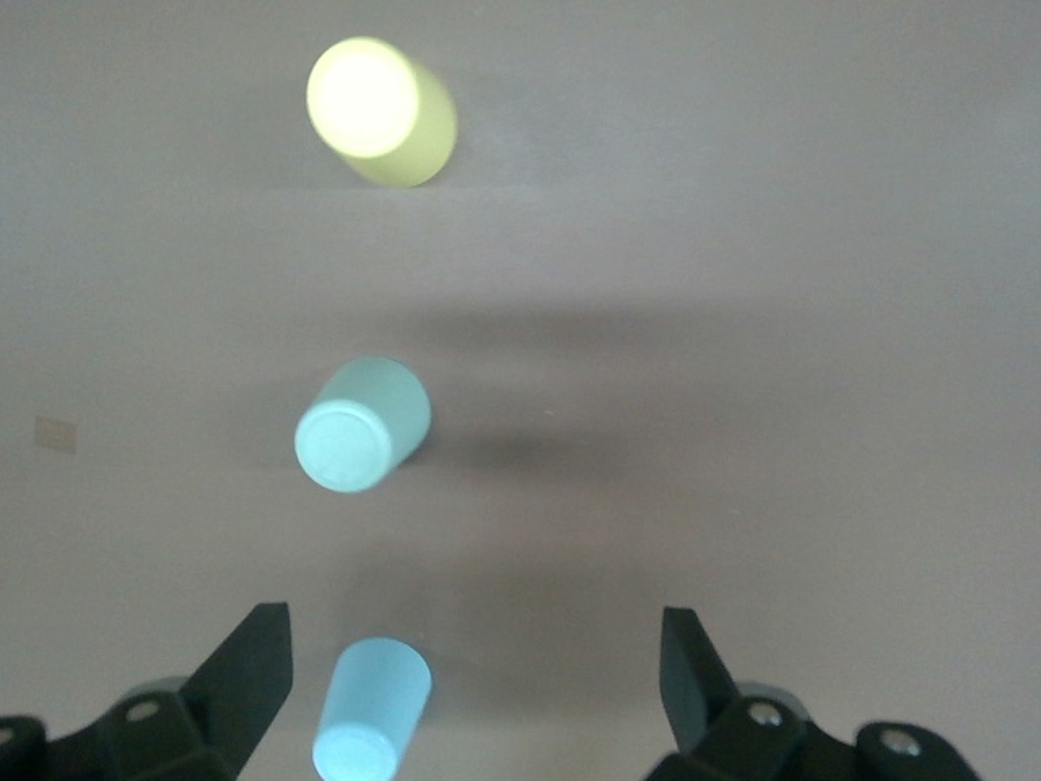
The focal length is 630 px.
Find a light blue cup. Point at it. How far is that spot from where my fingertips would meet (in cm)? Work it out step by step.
Where the fingertips would meet: at (483, 622), depth ≈ 16.4 cm
Light blue cup: at (366, 418), depth ≈ 35.3 cm
Ahead = object depth - fingertip depth = 35.3 - 16.4 = 18.9 cm
Right of the fingertips ≈ -7.8 cm
Down from the fingertips ≈ -4.5 cm
Straight-line distance = √(ahead² + right² + down²) = √(18.9² + (-7.8)² + (-4.5)²) = 20.9 cm
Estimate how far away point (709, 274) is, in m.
0.417
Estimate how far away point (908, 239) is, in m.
0.410
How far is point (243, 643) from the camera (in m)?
0.129
